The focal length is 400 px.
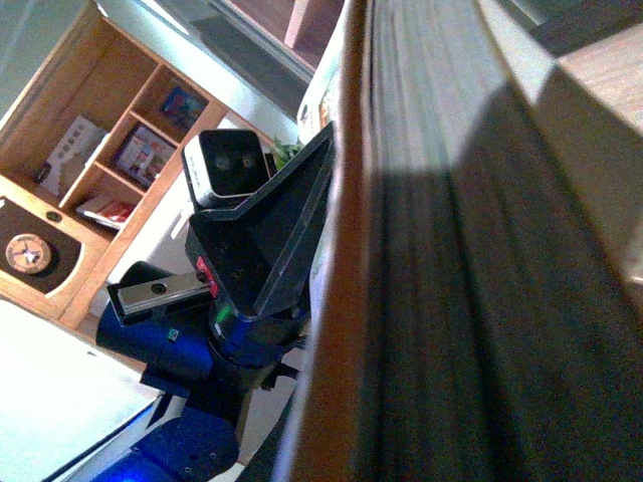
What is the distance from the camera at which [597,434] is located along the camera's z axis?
0.06 metres

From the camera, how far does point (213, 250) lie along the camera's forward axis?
0.17 m

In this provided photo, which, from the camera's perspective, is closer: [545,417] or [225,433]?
[545,417]

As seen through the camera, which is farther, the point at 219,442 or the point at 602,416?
the point at 219,442

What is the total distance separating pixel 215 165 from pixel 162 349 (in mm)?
108

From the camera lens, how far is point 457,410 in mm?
66

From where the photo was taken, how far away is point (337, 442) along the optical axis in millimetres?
64

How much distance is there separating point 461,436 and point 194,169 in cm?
20.5

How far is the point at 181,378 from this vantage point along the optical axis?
0.781 feet

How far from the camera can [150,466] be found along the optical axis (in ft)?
0.81

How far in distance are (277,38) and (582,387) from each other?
73.1 cm

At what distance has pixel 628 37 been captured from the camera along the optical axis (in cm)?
47.3

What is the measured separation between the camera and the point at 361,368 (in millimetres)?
64

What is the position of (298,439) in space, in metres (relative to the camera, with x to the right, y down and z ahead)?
(-0.004, 0.030, 0.062)

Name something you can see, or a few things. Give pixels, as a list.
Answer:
- round clock [25, 251]

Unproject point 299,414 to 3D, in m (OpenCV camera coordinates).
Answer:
(-0.004, 0.029, 0.068)

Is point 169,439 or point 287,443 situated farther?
point 169,439
